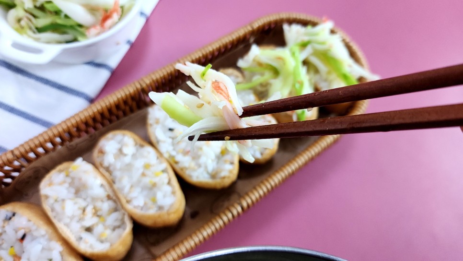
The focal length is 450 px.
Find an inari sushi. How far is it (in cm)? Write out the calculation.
Pixel: (140, 178)
Endpoints: (105, 135), (176, 223)
Span in the image = √((176 − 105)² + (223 − 135)²) = 113 px
Physical span ≈ 6.6 cm
Distance from the camera = focal length × physical span ÷ span in the image = 450 × 6.6 ÷ 113 = 26.3 cm
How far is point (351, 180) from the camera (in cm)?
29.8
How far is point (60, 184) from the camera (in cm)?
25.2
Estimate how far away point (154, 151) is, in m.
0.269
